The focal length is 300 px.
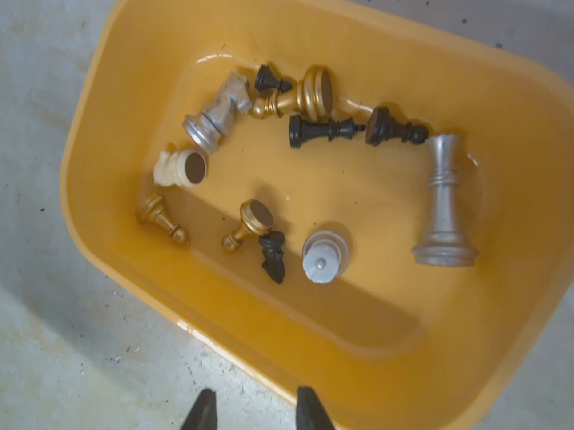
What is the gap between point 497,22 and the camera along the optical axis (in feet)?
0.60

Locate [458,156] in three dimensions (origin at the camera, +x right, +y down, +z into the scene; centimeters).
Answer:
(9.5, -3.0, 17.9)

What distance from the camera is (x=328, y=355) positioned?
18.3cm

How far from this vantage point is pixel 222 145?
8.44 inches

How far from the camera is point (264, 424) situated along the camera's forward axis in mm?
214

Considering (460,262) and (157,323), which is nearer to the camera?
(460,262)

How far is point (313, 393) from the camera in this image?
8.9 cm

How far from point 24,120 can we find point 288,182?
256 millimetres

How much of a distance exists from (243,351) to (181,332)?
0.10m

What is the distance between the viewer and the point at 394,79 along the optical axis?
0.546ft

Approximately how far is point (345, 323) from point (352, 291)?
0.02m

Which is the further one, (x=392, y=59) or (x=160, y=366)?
(x=160, y=366)

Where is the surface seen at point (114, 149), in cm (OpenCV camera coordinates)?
(-11.7, -4.1, 19.1)

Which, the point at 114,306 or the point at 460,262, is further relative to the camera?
the point at 114,306

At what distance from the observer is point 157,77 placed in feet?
0.66

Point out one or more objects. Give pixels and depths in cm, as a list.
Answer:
- silver queen [442, 200]: 17.1 cm
- silver knight [218, 114]: 19.2 cm
- cream knight [180, 167]: 19.6 cm

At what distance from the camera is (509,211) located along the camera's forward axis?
167 millimetres

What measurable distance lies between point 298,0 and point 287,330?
166 mm
